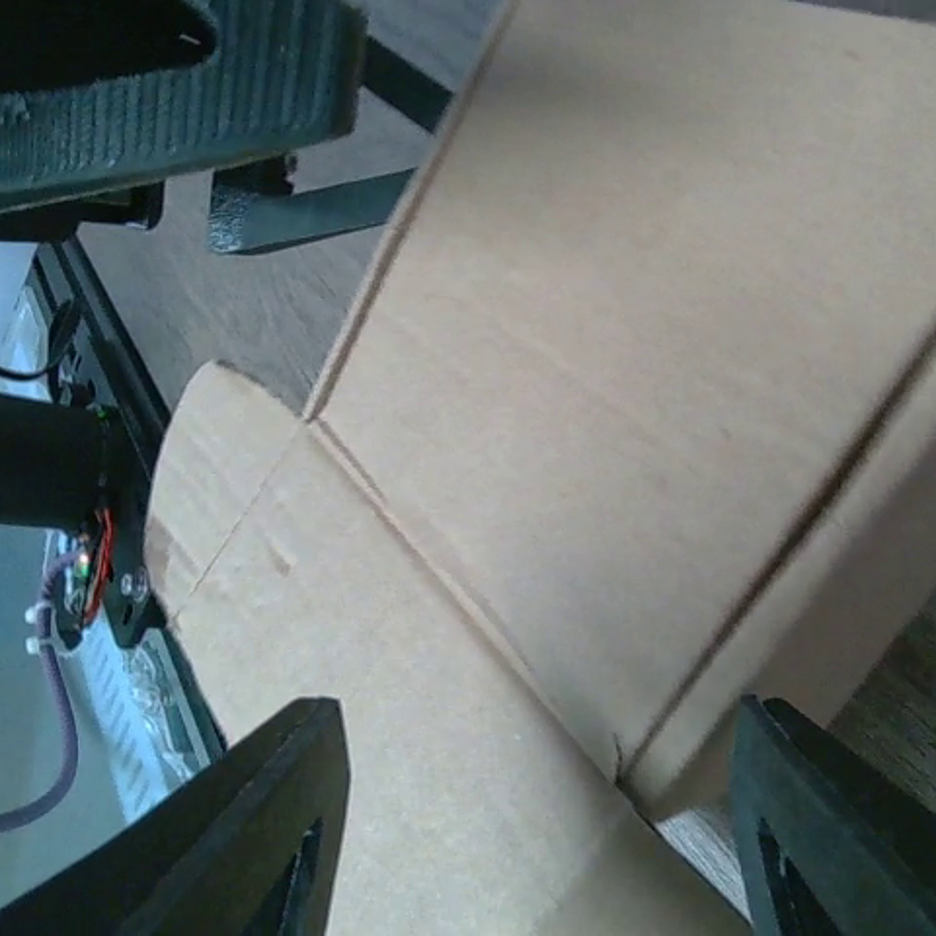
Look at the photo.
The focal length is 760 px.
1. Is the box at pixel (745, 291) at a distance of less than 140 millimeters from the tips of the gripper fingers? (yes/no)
Yes.
